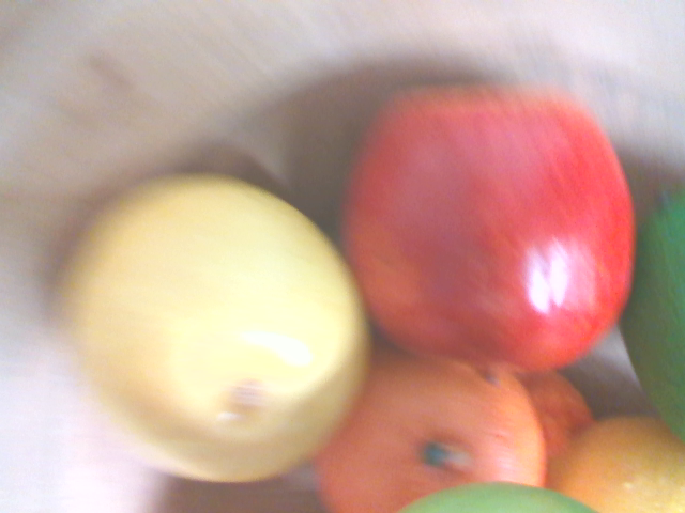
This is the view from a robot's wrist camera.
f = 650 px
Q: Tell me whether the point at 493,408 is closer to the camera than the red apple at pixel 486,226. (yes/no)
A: no
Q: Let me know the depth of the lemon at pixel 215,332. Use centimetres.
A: Maybe 14.4 centimetres.
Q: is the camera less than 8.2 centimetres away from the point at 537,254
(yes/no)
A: no
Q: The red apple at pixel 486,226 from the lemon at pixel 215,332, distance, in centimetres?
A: Around 6.5 centimetres.
